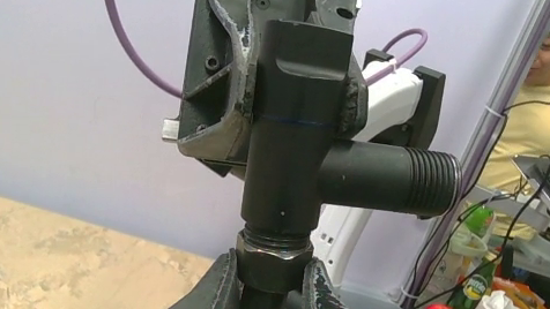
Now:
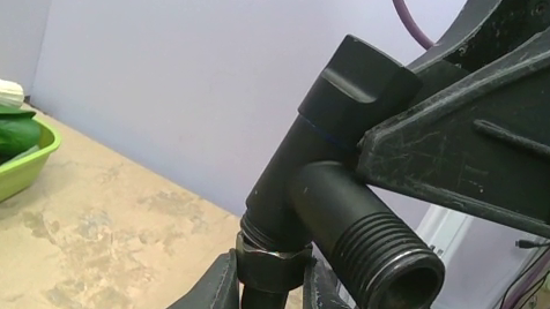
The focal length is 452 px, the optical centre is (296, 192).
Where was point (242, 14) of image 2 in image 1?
[112, 35]
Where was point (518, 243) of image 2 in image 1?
[419, 217]
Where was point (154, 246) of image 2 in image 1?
[58, 291]
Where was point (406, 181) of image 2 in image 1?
moved
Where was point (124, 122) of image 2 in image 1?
[7, 164]
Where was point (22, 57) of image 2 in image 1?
out of view
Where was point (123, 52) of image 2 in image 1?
out of view
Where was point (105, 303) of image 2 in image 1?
out of view
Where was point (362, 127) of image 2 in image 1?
moved
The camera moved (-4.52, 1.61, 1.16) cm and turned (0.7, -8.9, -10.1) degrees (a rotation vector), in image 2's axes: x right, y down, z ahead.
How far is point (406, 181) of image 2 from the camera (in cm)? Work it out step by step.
Same point in image 1: it moved, so can't triangulate
Estimated depth ≈ 11.6 cm
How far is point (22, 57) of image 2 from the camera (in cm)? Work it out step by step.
Same point in image 1: out of view, so can't triangulate
Estimated depth ≈ 86.9 cm
